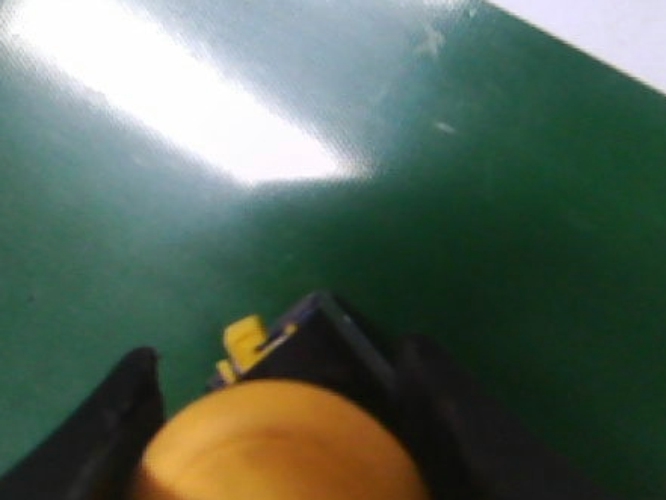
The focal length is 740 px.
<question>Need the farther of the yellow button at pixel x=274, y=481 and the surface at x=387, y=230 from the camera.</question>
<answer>the surface at x=387, y=230</answer>
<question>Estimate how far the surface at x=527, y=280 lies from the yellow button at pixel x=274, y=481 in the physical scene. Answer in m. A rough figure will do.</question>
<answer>0.09 metres</answer>
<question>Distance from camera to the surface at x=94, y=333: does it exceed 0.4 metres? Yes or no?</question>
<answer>no</answer>
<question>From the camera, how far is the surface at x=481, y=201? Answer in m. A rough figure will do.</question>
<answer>0.16 metres</answer>
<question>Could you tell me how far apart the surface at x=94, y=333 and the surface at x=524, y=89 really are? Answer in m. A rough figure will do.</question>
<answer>0.11 metres</answer>
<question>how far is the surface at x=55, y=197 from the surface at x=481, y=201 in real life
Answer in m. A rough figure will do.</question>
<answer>0.09 metres</answer>
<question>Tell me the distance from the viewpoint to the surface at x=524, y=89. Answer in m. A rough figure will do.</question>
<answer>0.16 metres</answer>
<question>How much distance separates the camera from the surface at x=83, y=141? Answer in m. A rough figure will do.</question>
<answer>0.16 metres</answer>
